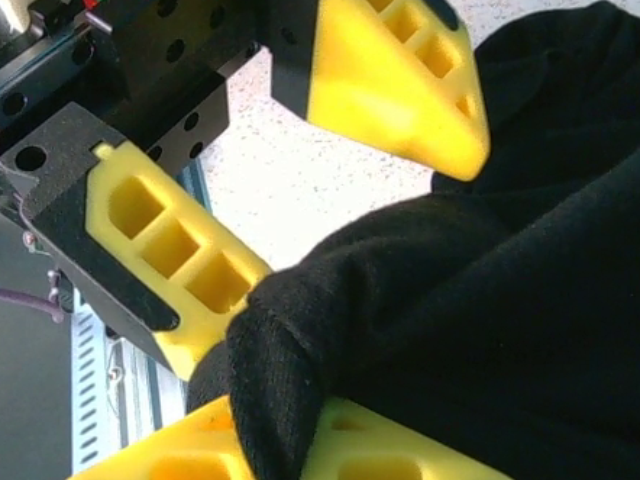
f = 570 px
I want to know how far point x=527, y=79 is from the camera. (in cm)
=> 28.0 centimeters
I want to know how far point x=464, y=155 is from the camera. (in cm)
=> 14.9 centimeters
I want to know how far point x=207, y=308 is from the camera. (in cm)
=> 11.5 centimeters
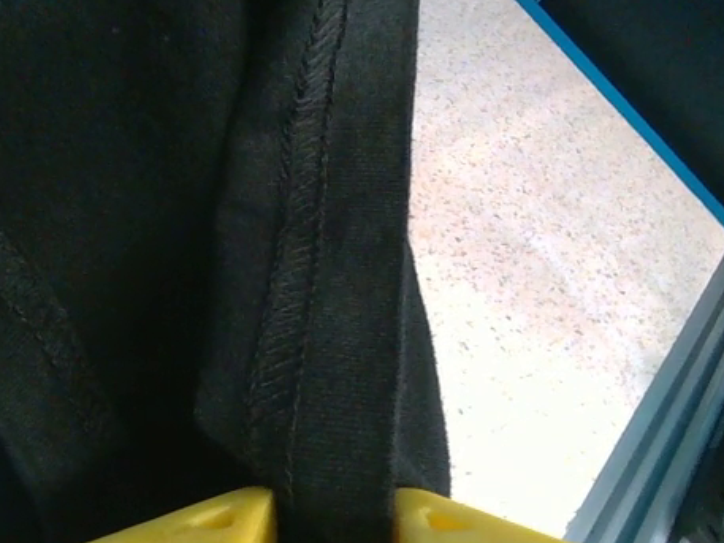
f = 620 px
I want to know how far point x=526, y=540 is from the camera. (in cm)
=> 7.3 centimeters
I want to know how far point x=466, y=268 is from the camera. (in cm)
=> 38.2 centimeters
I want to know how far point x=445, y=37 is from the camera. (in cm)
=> 52.8 centimeters
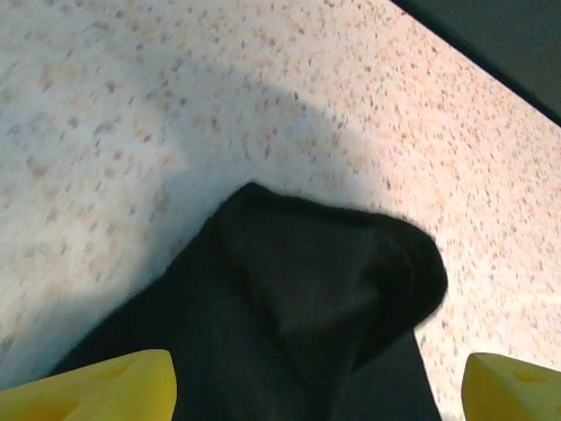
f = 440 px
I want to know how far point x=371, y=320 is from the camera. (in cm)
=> 17.2 centimeters
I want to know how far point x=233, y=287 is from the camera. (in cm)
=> 15.4 centimeters
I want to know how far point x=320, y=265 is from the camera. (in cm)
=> 16.4 centimeters
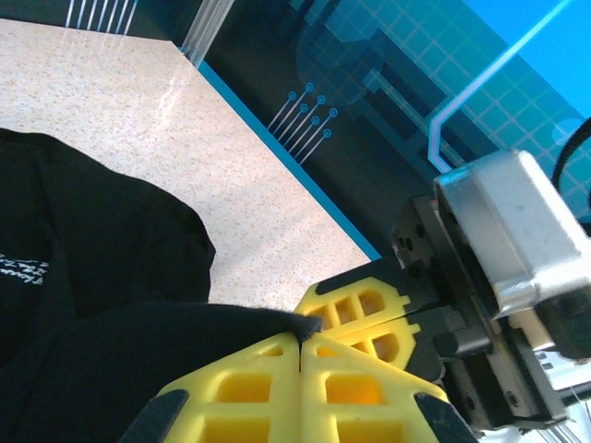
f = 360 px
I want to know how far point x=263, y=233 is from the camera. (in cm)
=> 56.7 centimeters
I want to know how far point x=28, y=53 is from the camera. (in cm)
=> 50.1 centimeters
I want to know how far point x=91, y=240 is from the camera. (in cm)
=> 36.8 centimeters
